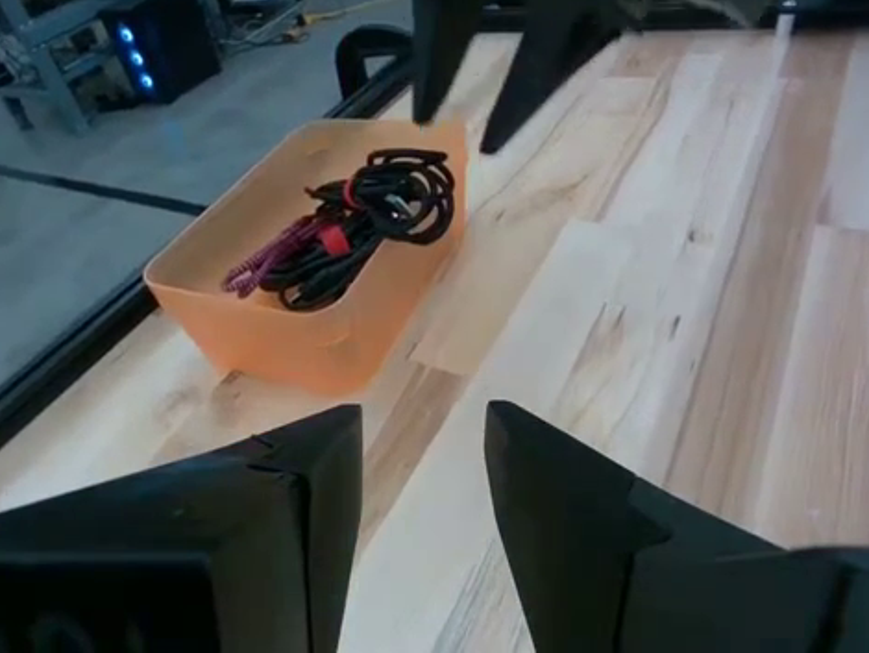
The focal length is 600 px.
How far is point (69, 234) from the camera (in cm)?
250.3
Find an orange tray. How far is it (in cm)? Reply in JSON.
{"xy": [317, 350], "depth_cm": 29.7}
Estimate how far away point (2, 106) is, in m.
4.09
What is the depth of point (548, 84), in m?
0.24
